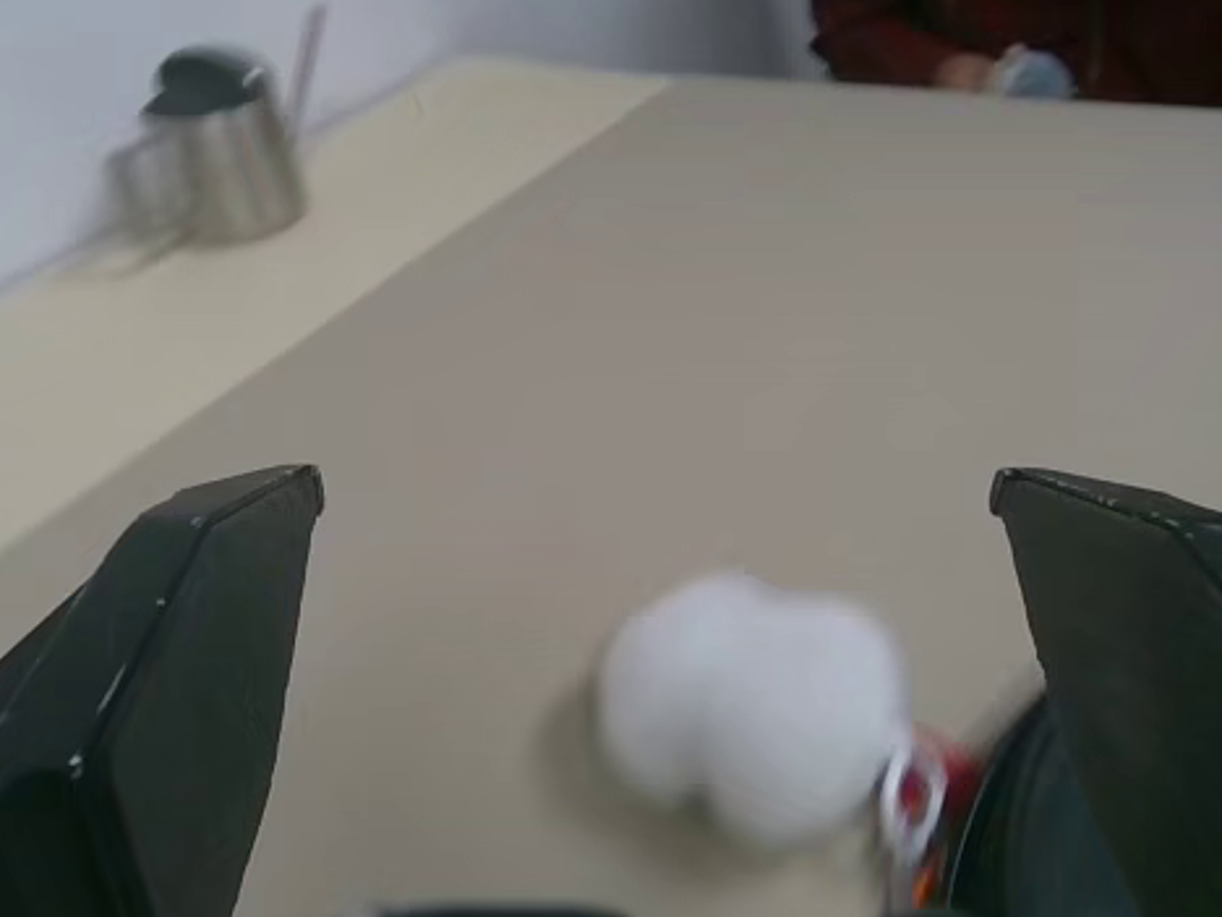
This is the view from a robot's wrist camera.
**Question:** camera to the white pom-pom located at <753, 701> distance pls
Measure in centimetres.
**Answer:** 22.4cm

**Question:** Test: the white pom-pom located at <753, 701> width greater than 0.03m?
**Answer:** yes

